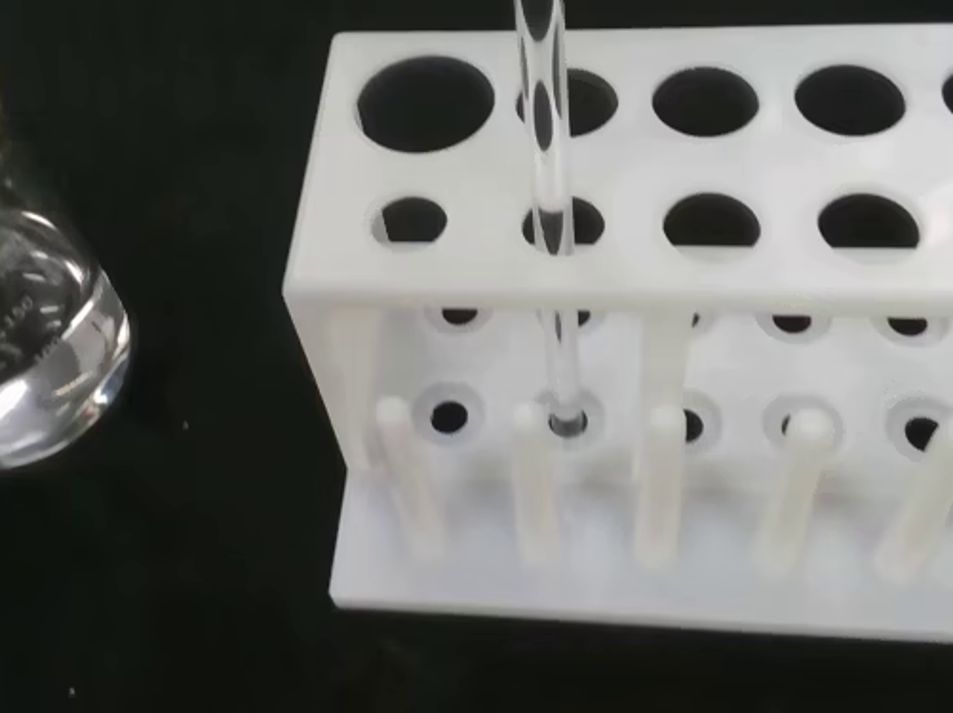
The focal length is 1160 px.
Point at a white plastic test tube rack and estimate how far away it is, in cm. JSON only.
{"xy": [803, 280], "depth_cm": 21.2}
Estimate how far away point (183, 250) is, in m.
0.343
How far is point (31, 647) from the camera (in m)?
0.278
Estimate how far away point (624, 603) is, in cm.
26.6
